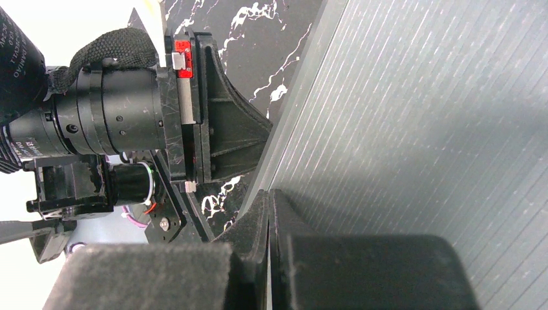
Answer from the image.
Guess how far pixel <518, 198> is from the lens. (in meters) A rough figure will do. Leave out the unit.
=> 0.09
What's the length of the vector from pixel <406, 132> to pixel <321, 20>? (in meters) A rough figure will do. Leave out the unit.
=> 0.07
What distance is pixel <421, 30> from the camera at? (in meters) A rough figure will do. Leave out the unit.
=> 0.11
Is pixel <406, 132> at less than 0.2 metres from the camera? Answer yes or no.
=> yes
